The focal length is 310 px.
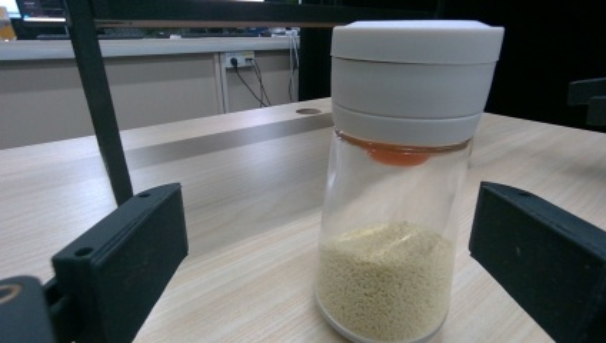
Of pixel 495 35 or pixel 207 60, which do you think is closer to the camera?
pixel 495 35

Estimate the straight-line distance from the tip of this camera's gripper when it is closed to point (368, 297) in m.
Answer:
0.056

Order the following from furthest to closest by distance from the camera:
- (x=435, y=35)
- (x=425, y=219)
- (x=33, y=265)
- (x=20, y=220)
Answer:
(x=20, y=220) → (x=33, y=265) → (x=425, y=219) → (x=435, y=35)

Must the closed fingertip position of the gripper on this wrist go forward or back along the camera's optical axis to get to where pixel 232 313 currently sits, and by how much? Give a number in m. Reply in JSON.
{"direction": "forward", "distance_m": 0.063}

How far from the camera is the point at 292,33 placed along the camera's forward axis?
172.4 centimetres

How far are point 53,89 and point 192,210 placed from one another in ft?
4.142

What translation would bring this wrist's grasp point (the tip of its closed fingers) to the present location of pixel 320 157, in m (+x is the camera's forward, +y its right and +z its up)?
(0.295, 0.015, 0.027)

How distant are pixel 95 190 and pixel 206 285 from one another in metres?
0.201

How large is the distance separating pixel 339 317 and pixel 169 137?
0.423 metres

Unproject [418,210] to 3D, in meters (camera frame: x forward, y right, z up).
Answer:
(0.120, 0.045, -0.015)

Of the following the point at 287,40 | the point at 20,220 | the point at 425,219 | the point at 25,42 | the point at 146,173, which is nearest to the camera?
the point at 425,219

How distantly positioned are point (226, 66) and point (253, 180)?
1.320 meters

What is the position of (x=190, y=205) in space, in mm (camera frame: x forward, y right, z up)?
(291, -105, -30)

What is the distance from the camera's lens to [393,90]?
0.338ft

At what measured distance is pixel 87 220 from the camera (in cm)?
26.4

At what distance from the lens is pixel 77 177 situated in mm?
346

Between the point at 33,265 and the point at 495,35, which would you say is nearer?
the point at 495,35

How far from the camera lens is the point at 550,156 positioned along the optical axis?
0.419m

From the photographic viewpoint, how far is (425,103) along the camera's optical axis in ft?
0.335

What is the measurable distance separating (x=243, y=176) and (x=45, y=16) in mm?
1618

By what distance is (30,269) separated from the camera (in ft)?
0.680

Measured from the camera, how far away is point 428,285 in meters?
0.134

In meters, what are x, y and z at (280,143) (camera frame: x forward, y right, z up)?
(0.461, -0.032, 0.043)

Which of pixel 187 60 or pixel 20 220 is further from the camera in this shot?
pixel 187 60

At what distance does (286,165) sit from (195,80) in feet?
4.073

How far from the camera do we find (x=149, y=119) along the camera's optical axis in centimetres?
138.4

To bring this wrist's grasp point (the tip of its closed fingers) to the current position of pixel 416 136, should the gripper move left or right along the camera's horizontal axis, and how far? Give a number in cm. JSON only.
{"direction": "right", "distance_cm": 3.0}
